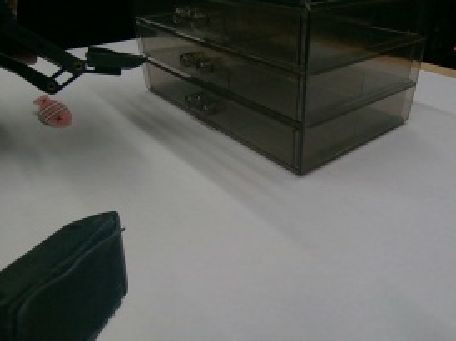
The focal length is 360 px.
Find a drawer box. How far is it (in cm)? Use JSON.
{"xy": [283, 74], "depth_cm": 21.9}
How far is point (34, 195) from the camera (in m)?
0.23
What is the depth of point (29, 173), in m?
0.25
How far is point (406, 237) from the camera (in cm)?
19.9
